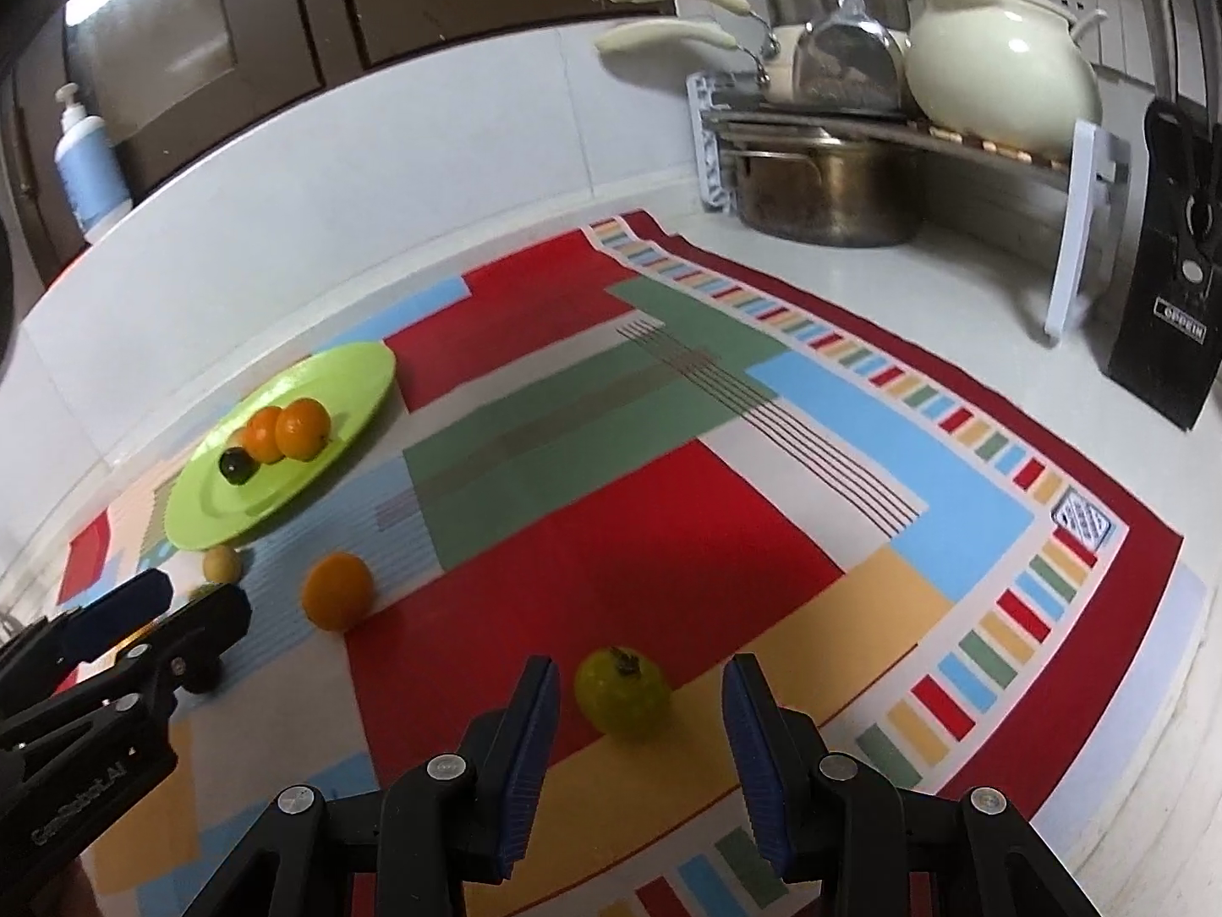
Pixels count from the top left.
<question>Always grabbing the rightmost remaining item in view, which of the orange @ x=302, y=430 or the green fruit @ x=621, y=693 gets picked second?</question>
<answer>The orange.</answer>
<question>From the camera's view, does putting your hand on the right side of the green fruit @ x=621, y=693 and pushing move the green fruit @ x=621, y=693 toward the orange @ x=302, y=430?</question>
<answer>Yes.</answer>
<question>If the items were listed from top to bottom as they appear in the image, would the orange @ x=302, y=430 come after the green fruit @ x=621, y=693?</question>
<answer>No.</answer>
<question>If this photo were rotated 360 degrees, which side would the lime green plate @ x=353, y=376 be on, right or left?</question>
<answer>Left.</answer>
